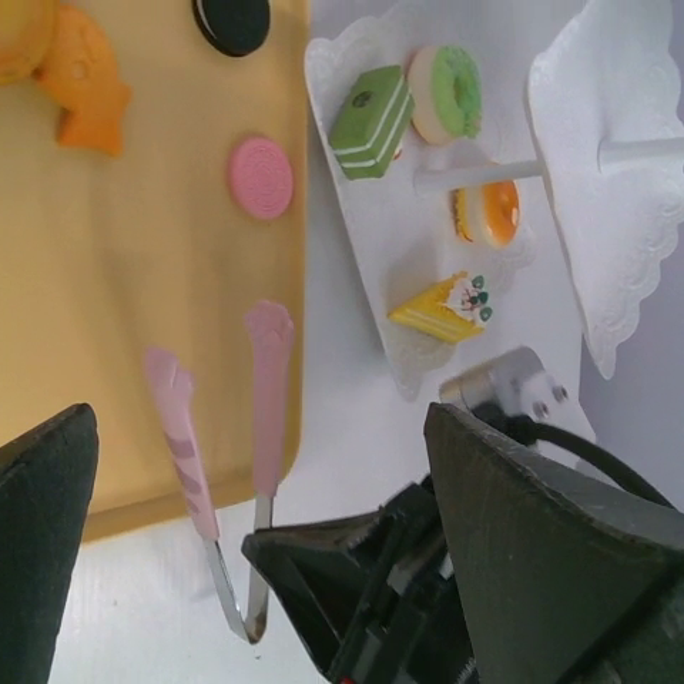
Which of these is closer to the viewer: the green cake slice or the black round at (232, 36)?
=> The nearer one is the black round.
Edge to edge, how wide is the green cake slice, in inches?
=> Around 1.6 in, I'd say.
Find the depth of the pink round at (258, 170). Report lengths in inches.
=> 13.4 in.
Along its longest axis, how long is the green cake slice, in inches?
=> Roughly 3.0 in at its longest.
